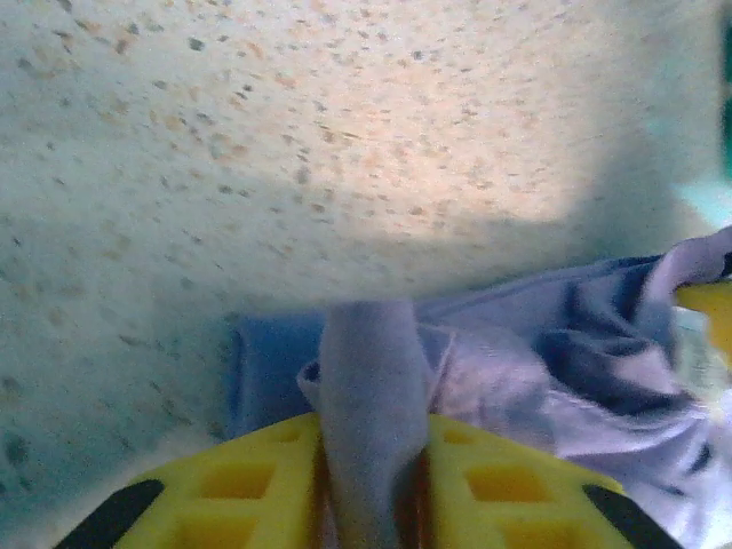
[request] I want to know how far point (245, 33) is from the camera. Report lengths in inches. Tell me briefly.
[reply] 4.3 inches.
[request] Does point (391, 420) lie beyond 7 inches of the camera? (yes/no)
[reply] no
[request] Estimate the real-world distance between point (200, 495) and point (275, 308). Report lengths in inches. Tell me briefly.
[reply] The distance is about 2.1 inches.
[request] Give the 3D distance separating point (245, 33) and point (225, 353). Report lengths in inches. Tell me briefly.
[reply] It's about 3.1 inches.
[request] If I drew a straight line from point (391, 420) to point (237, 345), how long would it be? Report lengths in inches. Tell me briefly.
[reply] 2.0 inches or so.
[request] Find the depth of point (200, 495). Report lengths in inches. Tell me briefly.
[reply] It's roughly 2.5 inches from the lens.
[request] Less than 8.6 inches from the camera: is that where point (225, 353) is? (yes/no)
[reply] yes
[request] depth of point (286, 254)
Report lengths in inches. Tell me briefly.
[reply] 4.6 inches from the camera.
